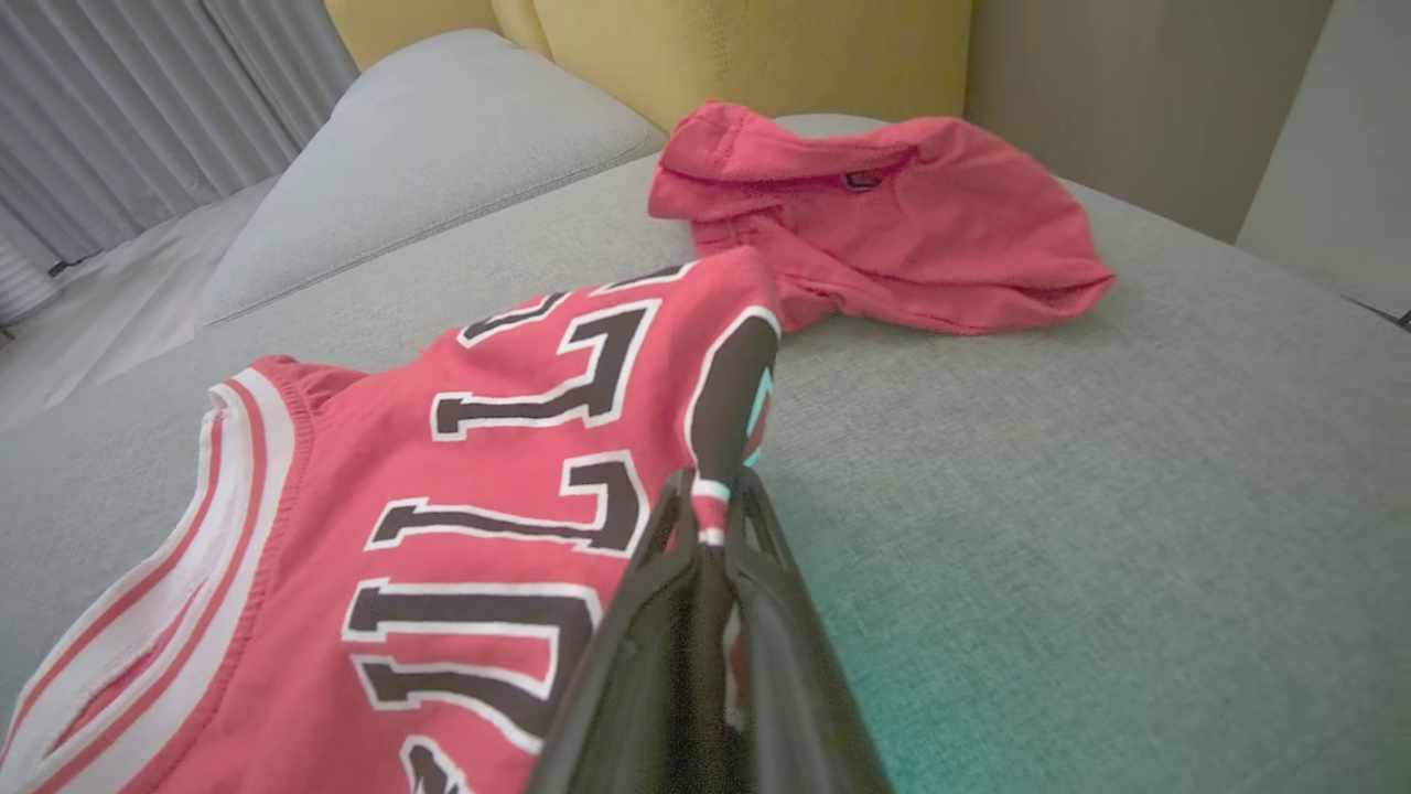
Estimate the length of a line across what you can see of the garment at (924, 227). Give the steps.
Physical span ≈ 15.6 cm
Opposite edges: (650, 208), (1092, 239)
Apparent span = sqrt((1092 - 650)^2 + (239 - 208)^2) = 443 px
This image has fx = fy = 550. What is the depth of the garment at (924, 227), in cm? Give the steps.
Depth = focal length * physical span / apparent span = 550 * 15.6 / 443 = 19.4 cm
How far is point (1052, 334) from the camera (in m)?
0.19
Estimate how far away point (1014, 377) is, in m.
0.18
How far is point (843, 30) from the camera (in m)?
0.51
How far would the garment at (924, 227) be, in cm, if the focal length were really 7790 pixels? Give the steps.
Depth = focal length * physical span / apparent span = 7790 * 15.6 / 443 = 274.3 cm
